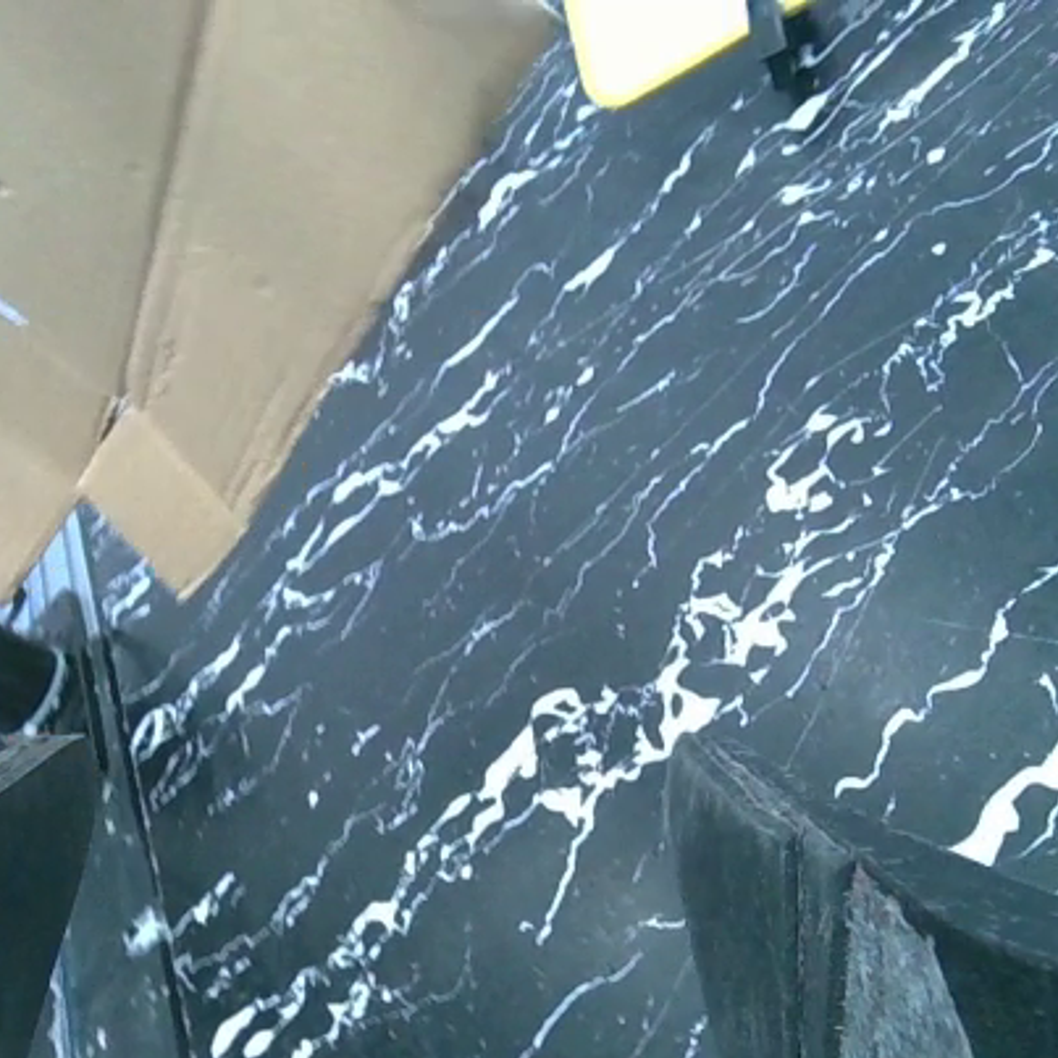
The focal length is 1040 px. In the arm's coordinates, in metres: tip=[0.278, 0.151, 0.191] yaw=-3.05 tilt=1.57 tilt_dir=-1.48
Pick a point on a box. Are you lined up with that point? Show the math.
Box: pixel (127, 221)
Spot straight below the gripper: (836, 1050)
Error right in the image ≈ -0.025 m
Error up in the image ≈ 0.112 m
Image right, in the arm's axes = (cos(yaw), sin(yaw)) = (cos(-3.05), sin(-3.05)) = (-0.996, -0.091)
Image up, in the arm's axes = (-sin(yaw), cos(yaw)) = (0.091, -0.996)
Move = error right · image right + error up · image up = -0.025 · (-0.996, -0.091) + 0.112 · (0.091, -0.996) = (0.035, -0.109) m
New position = tip + move = (0.278, 0.151) + (0.035, -0.109) = (0.313, 0.042) m
Distance to move = √(0.035² + (-0.109)²) = 0.114 m
Lined up (within 0.02 m)? 0.114 ≥ 0.02, so no
